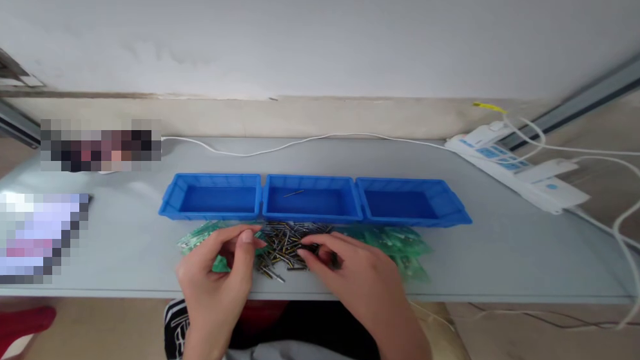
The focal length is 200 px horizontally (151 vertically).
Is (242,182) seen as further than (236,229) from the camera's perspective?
Yes

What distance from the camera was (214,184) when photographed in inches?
13.18

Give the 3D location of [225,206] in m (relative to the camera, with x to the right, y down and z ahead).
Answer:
(-0.169, 0.064, 0.342)

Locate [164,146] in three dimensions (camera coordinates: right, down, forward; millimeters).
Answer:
(-322, -90, 355)

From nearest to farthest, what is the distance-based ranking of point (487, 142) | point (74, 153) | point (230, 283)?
point (230, 283) < point (74, 153) < point (487, 142)

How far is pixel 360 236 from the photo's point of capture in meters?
0.33

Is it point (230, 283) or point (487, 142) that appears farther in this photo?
point (487, 142)

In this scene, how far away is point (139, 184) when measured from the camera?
1.076ft

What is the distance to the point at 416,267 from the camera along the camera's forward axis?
32.9 centimetres

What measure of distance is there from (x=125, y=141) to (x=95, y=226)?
220 mm

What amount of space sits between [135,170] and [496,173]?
716 millimetres

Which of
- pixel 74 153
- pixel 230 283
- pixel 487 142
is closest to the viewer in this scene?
pixel 230 283

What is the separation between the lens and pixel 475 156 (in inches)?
20.20

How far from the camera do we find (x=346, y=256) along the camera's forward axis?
0.24 meters

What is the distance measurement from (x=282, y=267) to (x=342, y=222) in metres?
0.13

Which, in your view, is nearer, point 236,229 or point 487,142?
point 236,229

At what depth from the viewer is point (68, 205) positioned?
0.27m

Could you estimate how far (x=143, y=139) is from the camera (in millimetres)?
331

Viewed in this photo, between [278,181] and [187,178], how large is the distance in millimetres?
159

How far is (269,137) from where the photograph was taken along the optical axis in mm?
456

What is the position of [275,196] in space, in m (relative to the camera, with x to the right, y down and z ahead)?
(-0.081, 0.041, 0.360)

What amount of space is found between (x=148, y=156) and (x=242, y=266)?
13.89 inches

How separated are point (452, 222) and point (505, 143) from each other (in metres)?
0.39
